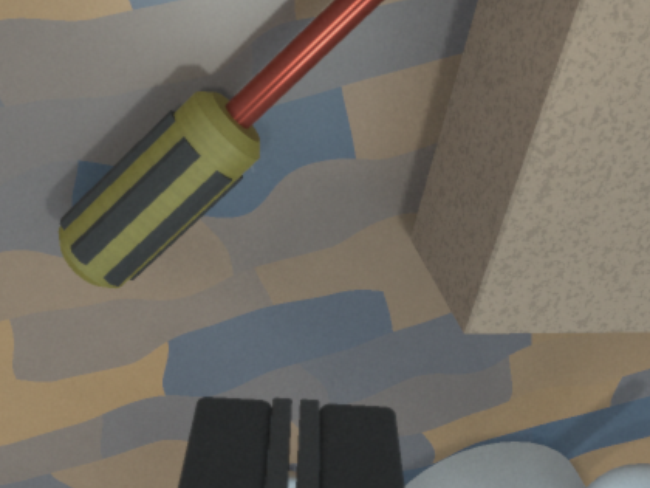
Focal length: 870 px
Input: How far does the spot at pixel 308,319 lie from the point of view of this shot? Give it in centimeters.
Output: 26.4 centimetres
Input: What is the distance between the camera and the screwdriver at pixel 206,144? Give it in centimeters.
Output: 19.7 centimetres
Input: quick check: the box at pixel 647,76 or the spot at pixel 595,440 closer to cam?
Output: The box at pixel 647,76
